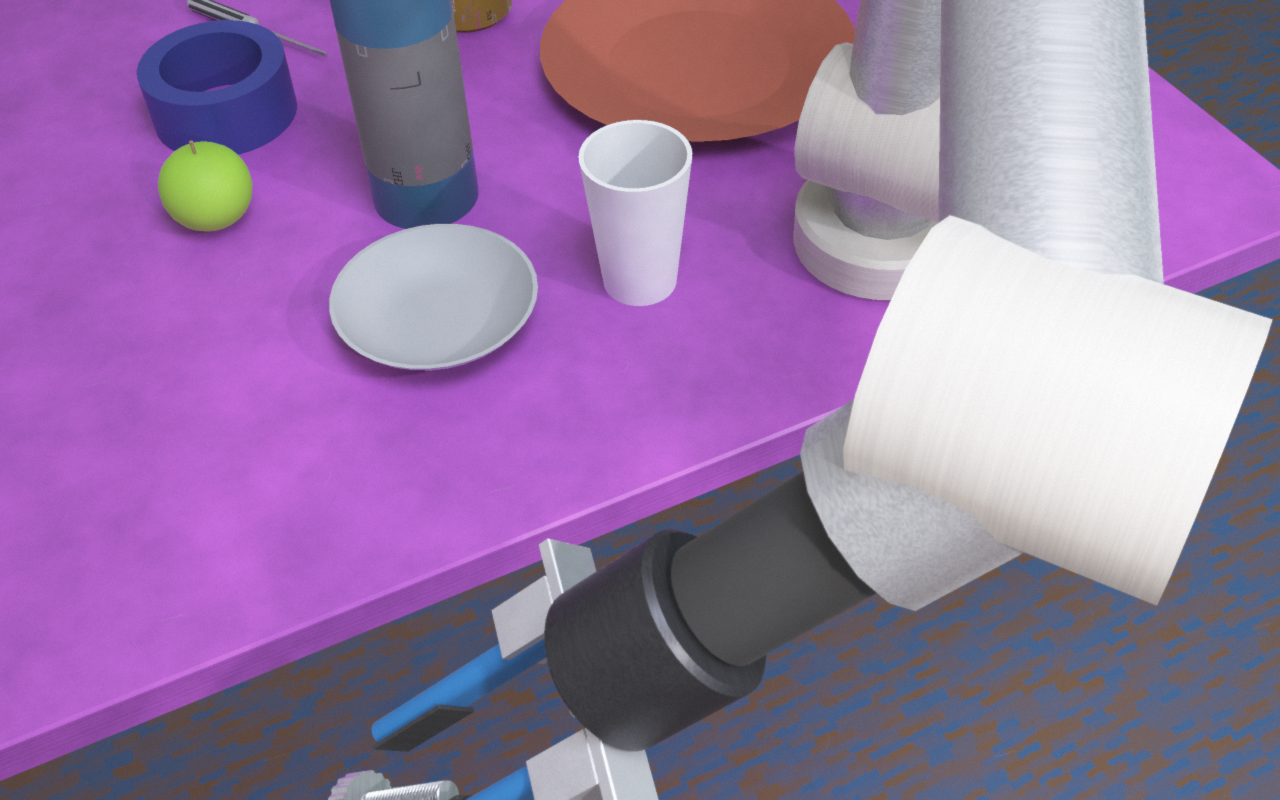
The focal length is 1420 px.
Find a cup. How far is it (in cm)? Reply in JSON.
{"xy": [637, 215], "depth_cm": 87.1}
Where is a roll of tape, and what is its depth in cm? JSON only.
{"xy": [213, 66], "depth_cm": 110.5}
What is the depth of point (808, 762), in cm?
162.3
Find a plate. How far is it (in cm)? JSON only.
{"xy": [691, 61], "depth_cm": 111.7}
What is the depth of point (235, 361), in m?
0.92
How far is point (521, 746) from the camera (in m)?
1.65
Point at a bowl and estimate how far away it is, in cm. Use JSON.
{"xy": [433, 296], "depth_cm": 94.7}
